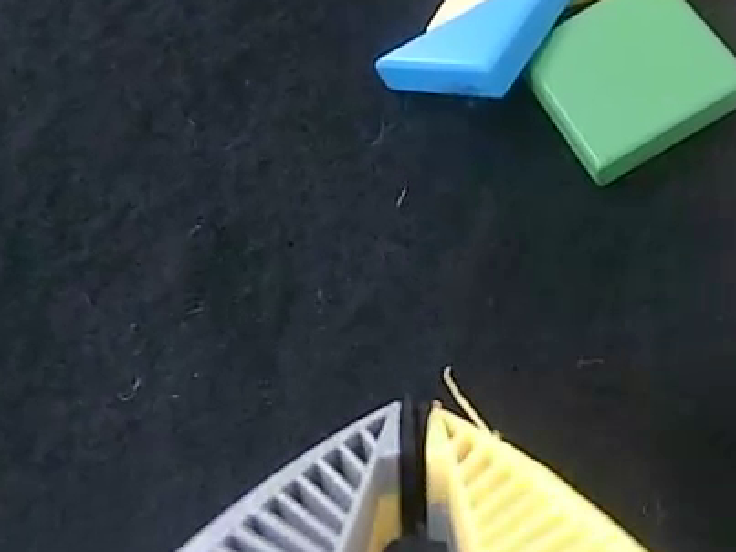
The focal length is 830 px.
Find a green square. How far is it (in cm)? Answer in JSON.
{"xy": [630, 75], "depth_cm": 17.2}
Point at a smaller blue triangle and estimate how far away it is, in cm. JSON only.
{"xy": [472, 55], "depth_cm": 17.2}
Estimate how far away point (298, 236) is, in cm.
18.3
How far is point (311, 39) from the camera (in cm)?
19.9
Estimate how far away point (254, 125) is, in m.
0.19
